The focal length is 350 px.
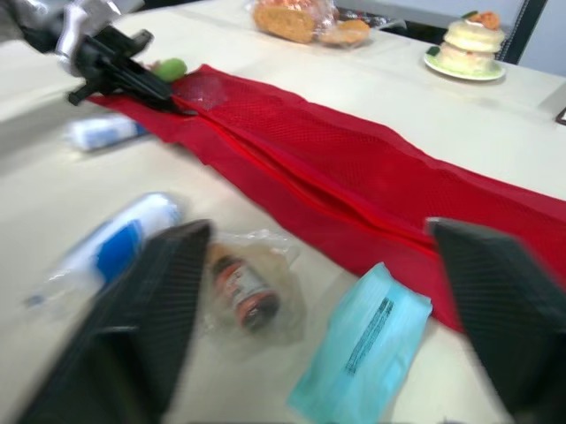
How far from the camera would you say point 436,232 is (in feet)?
0.330

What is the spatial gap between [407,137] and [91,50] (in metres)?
0.333

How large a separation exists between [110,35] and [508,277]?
1.311 ft

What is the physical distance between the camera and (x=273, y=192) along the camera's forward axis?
29.2 centimetres

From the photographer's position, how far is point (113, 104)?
37.2cm

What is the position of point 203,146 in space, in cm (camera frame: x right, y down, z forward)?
(-7.7, -6.4, 33.3)

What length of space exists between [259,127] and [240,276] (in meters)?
0.198

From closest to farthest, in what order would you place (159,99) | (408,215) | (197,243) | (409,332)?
(197,243) < (409,332) < (408,215) < (159,99)

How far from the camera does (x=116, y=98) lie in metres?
0.380

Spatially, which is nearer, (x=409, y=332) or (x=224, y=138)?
(x=409, y=332)

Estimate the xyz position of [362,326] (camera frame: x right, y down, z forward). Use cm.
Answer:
(3.9, 5.7, 17.2)

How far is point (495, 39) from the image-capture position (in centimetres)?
47.6

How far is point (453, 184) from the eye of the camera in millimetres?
300

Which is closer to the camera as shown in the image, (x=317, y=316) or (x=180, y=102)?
(x=317, y=316)

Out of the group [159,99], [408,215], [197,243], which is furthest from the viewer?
[159,99]

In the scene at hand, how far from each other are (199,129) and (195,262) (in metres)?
0.286

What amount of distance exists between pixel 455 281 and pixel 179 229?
7.3 centimetres

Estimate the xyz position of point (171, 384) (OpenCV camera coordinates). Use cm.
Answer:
(-2.3, 3.5, 7.0)

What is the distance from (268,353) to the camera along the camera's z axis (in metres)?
0.191

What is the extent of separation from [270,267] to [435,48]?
50.5 cm

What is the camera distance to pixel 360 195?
11.30 inches

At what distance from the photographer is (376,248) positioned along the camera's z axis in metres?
0.244

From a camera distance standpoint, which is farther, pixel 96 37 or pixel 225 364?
pixel 96 37
